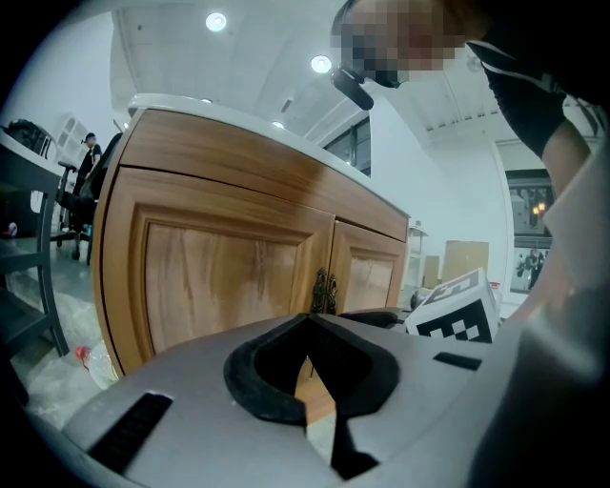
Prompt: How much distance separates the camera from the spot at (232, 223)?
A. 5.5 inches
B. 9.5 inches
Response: A

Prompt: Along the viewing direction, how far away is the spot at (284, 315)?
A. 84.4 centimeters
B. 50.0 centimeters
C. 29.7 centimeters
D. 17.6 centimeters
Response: D

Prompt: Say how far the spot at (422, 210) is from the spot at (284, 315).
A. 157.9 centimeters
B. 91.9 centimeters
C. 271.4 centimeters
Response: C

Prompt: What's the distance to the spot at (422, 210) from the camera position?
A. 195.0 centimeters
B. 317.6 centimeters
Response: A

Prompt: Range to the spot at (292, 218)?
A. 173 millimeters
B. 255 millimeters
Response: A

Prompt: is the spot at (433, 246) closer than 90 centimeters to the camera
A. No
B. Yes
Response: A

